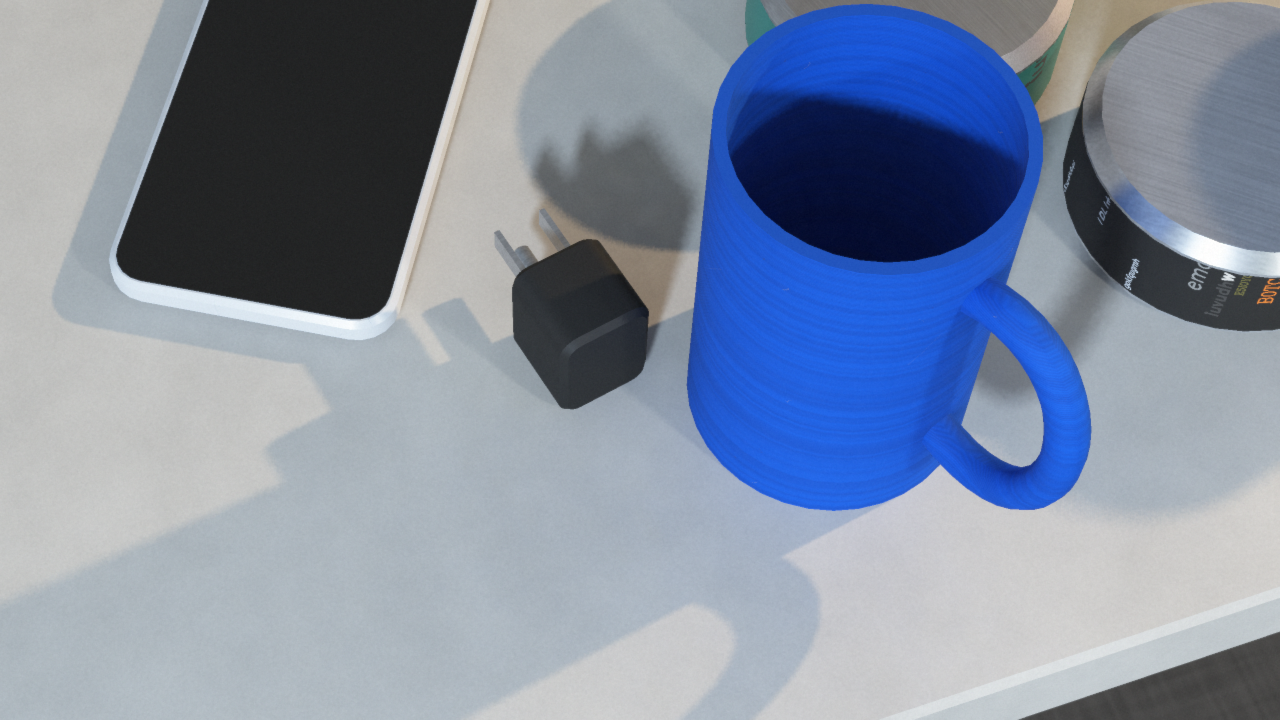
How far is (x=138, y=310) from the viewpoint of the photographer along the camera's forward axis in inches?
22.57

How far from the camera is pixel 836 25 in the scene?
19.47 inches

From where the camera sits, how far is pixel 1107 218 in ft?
1.866

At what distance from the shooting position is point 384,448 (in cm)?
55.6

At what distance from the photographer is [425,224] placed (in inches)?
23.19

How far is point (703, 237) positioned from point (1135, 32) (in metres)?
0.149

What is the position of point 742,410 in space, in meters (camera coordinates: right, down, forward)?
(0.024, 0.012, 0.527)

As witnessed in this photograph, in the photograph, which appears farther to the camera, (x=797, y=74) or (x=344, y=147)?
(x=344, y=147)

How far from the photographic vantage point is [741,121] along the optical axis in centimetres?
50.1

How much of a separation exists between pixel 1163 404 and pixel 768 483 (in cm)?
10.3

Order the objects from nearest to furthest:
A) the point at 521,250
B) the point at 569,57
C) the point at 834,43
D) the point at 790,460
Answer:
the point at 834,43 < the point at 790,460 < the point at 521,250 < the point at 569,57

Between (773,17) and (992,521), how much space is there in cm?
14.1

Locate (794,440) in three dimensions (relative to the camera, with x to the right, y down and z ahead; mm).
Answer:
(35, 18, 524)

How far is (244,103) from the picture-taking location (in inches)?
23.48

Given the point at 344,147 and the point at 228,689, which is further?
the point at 344,147

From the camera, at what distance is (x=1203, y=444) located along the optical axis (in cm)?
56.3

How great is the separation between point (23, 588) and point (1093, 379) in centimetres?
26.5
